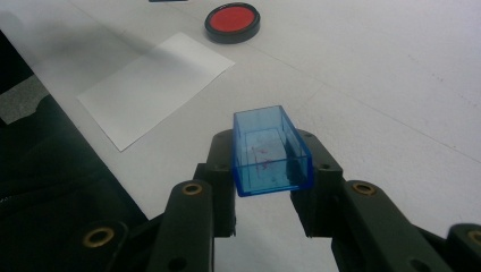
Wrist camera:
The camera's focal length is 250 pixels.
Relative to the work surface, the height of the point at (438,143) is 0 cm.
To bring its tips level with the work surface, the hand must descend 9 cm.
